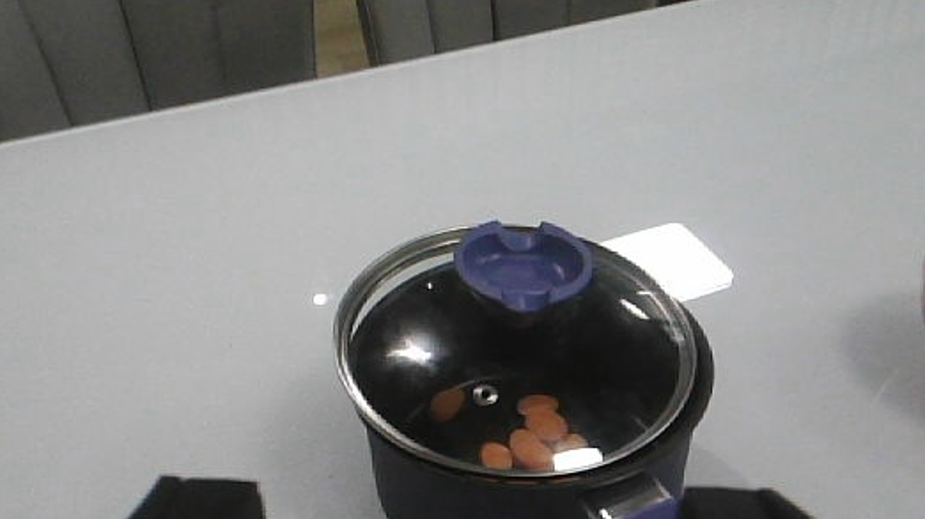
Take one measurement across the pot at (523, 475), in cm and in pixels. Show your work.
Physical span ≈ 15.1 cm
Opposite edges: (355, 406), (704, 406)
Span in the image = 704 − 355 = 349 px
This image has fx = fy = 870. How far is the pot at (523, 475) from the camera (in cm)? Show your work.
Distance = focal length × physical span ÷ span in the image = 870 × 15.1 ÷ 349 = 37.6 cm
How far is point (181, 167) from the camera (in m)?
0.750
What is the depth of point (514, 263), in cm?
38.9
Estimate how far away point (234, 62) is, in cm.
124.2
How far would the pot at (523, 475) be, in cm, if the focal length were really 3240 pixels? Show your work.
Distance = focal length × physical span ÷ span in the image = 3240 × 15.1 ÷ 349 = 140.2 cm
